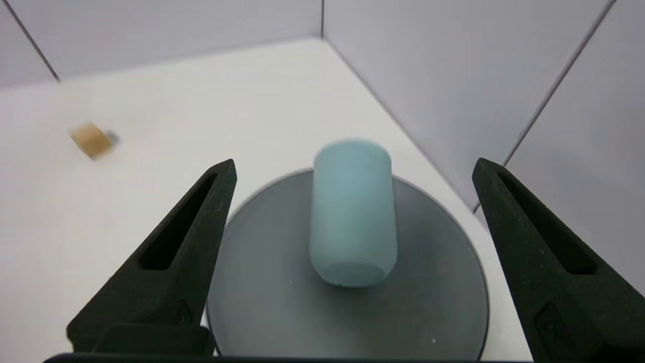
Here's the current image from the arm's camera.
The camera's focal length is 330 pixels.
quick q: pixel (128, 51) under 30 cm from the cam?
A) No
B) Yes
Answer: A
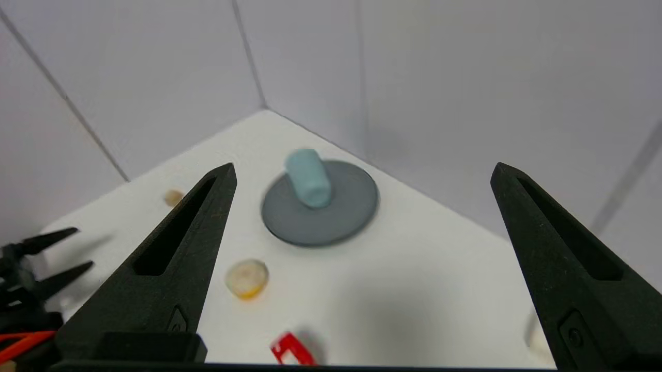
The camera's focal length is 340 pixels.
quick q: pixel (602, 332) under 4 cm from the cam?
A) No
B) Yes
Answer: A
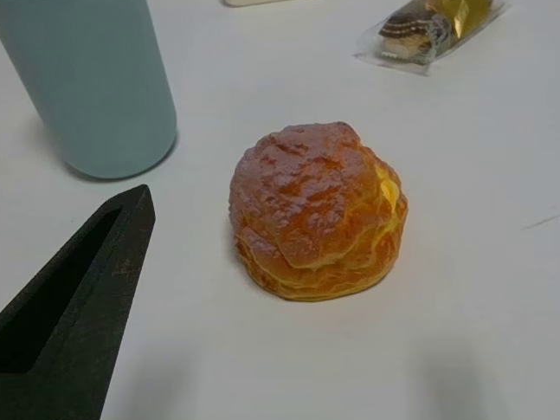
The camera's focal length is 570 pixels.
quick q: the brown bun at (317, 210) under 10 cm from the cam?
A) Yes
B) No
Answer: B
